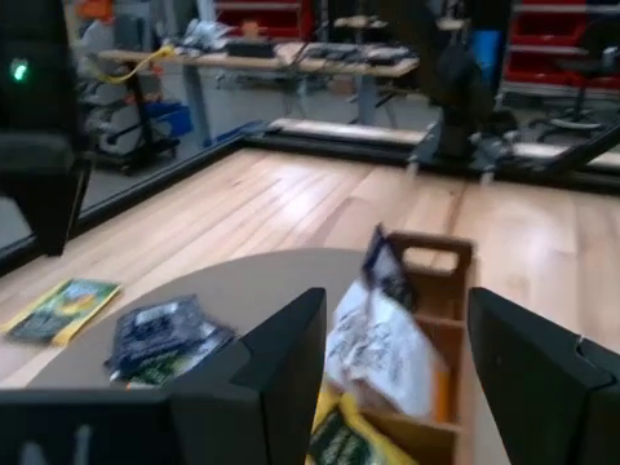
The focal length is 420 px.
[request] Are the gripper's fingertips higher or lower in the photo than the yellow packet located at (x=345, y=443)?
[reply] higher
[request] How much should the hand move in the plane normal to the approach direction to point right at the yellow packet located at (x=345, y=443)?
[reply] left 0.7 inches; down 3.8 inches
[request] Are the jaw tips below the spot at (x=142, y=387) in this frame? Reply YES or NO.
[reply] NO
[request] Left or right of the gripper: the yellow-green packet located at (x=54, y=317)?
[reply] left
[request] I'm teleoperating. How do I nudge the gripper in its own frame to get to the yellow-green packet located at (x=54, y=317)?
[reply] left 10.5 inches; down 5.0 inches; forward 8.0 inches
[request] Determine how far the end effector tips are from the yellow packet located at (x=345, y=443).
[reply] approximately 4.3 inches
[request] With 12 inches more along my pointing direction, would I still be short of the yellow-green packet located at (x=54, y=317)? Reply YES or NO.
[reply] NO
